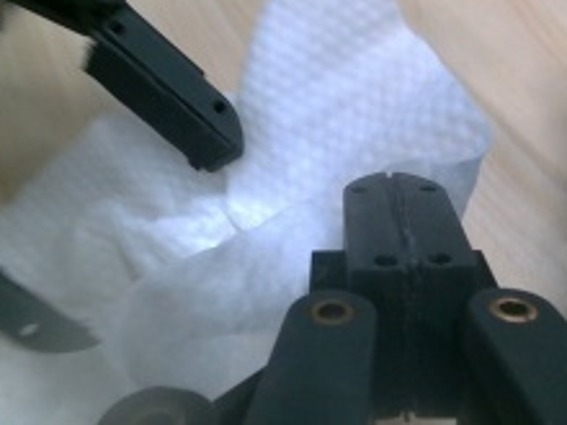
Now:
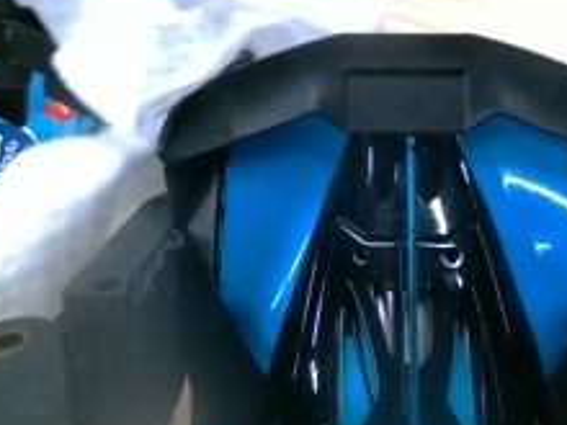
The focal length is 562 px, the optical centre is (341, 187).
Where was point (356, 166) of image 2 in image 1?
moved
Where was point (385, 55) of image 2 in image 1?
moved
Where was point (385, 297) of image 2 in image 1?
moved
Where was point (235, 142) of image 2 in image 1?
moved
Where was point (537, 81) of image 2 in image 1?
moved
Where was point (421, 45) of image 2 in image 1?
moved
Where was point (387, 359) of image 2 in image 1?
moved
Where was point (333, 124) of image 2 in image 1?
moved
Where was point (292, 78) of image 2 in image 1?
moved
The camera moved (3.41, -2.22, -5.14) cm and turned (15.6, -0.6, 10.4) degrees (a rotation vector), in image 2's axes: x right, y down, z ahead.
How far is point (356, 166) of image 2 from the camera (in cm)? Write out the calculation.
Match in image 1: it moved, so can't triangulate
Depth by eye ≈ 7.7 cm
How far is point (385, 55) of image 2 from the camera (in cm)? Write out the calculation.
Match in image 1: it moved, so can't triangulate
Depth by eye ≈ 7.3 cm
